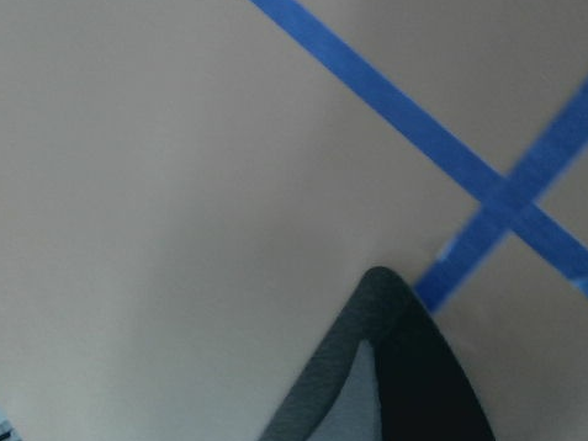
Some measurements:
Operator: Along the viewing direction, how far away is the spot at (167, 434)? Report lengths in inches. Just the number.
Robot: 12.0
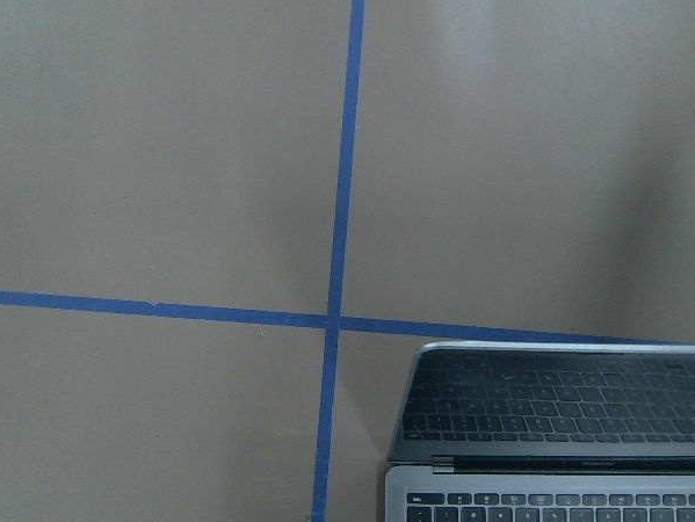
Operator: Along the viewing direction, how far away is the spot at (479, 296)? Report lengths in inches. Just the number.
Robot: 15.8
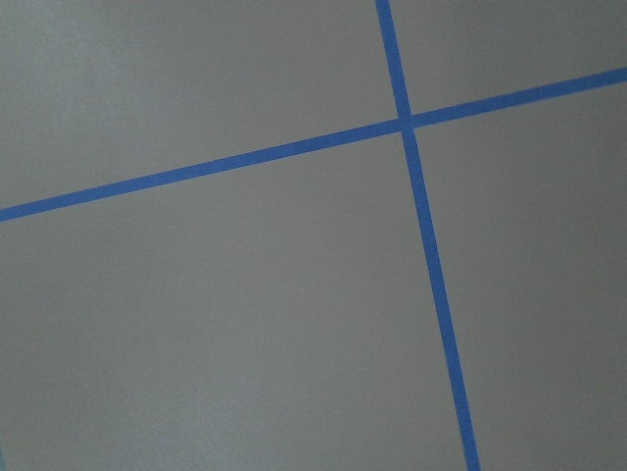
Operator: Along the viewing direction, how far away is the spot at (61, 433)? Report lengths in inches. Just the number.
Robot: 15.5
